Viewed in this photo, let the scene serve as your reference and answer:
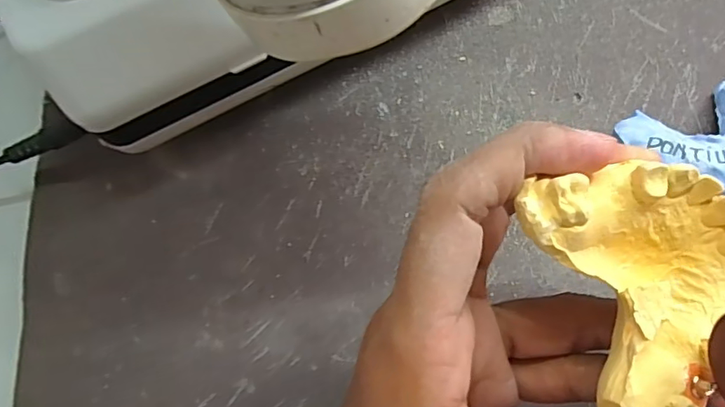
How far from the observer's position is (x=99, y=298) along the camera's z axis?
0.793 feet

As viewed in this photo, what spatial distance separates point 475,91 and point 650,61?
84 millimetres

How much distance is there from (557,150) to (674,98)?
0.147 m

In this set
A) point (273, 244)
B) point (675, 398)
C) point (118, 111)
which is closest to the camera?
point (675, 398)

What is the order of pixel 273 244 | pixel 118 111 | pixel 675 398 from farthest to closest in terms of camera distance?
1. pixel 273 244
2. pixel 118 111
3. pixel 675 398

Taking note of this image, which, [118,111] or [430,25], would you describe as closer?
[118,111]

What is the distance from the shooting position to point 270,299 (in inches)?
9.02

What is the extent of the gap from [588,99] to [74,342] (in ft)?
0.785

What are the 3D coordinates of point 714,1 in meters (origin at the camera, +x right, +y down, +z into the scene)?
(0.170, -0.099, 0.224)

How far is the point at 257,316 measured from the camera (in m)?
0.229

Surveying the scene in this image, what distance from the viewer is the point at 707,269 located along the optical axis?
12.1 centimetres

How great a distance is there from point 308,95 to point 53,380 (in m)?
0.153

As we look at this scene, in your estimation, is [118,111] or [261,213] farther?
[261,213]

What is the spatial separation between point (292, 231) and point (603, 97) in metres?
0.152

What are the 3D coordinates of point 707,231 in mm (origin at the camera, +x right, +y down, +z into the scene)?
(89, 7, 122)

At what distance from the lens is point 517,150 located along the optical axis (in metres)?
0.116

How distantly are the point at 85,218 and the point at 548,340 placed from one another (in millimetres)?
201

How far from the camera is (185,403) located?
0.738 feet

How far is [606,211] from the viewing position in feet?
0.393

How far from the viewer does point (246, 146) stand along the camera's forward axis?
250 mm

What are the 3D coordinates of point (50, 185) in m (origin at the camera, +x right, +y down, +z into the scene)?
(-0.131, -0.009, 0.257)

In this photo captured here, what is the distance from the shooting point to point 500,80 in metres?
0.234

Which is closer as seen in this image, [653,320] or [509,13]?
[653,320]
